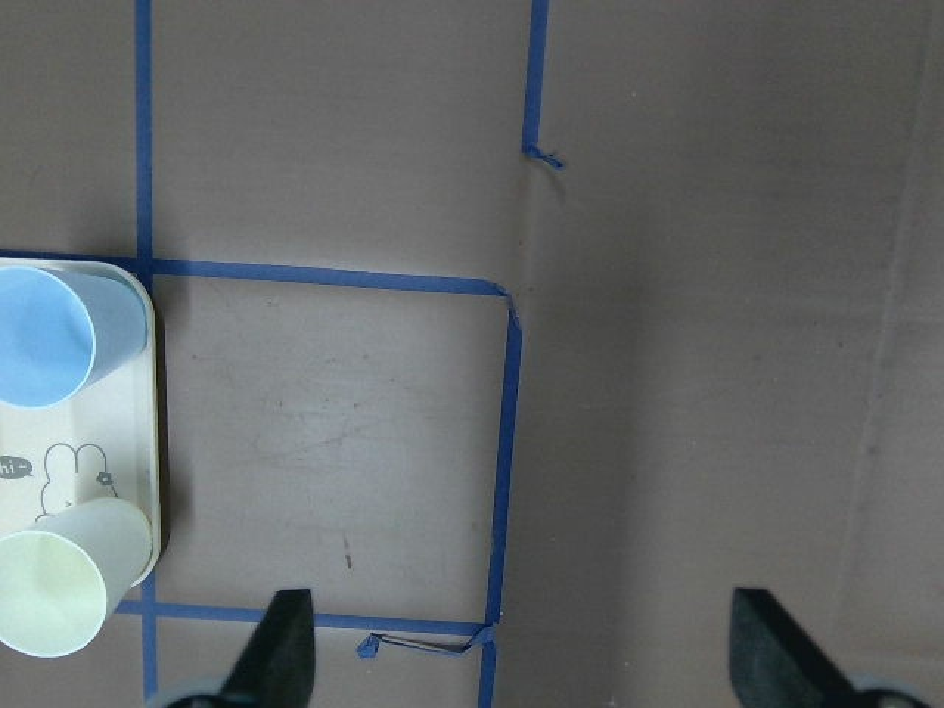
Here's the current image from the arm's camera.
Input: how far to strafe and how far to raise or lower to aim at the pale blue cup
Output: That's 27.8 centimetres left and 4.6 centimetres up.
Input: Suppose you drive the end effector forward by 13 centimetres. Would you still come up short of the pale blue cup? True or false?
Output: true
